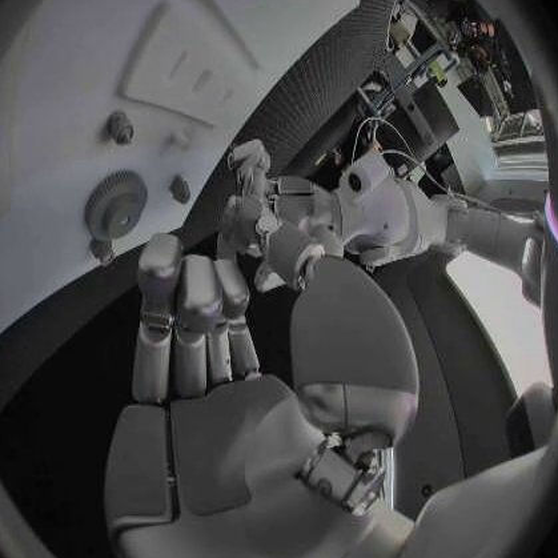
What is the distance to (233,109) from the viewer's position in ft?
0.504

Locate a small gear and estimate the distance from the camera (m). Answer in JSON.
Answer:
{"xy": [117, 203], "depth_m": 0.100}

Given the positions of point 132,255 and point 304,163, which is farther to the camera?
point 304,163

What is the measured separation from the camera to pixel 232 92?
0.421ft

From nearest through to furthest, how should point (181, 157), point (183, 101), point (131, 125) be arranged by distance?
point (131, 125) → point (183, 101) → point (181, 157)

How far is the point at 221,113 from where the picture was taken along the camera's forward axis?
0.143 m

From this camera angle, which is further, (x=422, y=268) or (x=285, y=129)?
(x=422, y=268)

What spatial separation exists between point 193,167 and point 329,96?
353 millimetres

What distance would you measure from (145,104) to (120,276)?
0.220 m

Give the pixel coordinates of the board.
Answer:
[40,101]

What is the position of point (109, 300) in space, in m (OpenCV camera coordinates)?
(-0.274, 0.030, 0.211)

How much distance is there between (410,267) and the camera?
2169 millimetres

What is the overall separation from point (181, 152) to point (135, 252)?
0.143 m

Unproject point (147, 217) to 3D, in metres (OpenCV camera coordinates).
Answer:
(-0.157, -0.059, 0.174)

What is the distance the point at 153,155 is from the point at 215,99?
6.6 centimetres

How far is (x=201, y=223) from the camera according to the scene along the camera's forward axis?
1.184ft

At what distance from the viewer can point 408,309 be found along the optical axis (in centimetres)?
192.5

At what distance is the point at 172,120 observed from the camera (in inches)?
4.18

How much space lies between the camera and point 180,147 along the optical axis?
139 millimetres

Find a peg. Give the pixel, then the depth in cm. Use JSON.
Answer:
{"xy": [119, 125], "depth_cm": 6.2}
